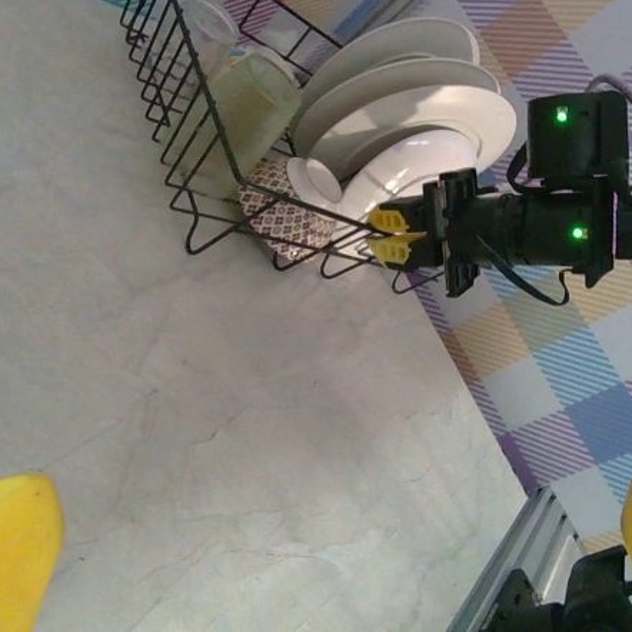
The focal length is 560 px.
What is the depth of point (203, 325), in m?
0.460
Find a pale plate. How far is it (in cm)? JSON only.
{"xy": [406, 75], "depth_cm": 56.7}
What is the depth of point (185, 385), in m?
0.414
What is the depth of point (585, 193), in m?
0.405
